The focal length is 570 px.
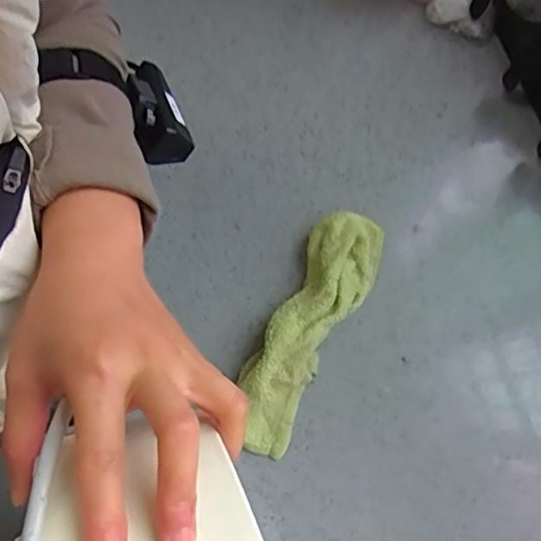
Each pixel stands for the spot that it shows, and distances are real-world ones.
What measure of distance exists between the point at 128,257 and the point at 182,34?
379 mm

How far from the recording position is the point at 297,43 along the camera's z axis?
22.51 inches

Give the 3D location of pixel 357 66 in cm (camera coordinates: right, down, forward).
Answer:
(8.7, -20.3, 56.5)

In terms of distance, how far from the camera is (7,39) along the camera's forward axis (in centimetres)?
22.5

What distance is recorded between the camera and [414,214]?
521 mm

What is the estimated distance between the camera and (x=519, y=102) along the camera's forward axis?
0.553 metres

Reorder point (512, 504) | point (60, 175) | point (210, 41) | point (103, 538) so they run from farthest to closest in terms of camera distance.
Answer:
point (210, 41) → point (512, 504) → point (60, 175) → point (103, 538)

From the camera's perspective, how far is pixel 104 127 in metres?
0.309

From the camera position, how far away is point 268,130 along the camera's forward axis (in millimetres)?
548

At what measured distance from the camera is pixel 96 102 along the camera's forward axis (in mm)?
322

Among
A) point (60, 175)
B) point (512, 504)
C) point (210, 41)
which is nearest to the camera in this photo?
point (60, 175)

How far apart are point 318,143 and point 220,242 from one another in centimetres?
13.5

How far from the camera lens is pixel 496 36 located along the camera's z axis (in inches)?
22.35

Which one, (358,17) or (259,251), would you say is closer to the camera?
(259,251)

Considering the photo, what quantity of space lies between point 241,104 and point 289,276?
0.181 meters

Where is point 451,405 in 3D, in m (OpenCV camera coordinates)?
(0.156, 0.117, 0.488)

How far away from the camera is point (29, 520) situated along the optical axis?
0.657ft

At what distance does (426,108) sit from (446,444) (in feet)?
1.035

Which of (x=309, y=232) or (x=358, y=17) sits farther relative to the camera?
(x=358, y=17)

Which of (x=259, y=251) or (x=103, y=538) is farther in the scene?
(x=259, y=251)

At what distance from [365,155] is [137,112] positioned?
25.5cm

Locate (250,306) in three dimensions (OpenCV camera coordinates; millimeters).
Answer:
(-18, 32, 511)

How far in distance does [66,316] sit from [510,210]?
1.428 feet
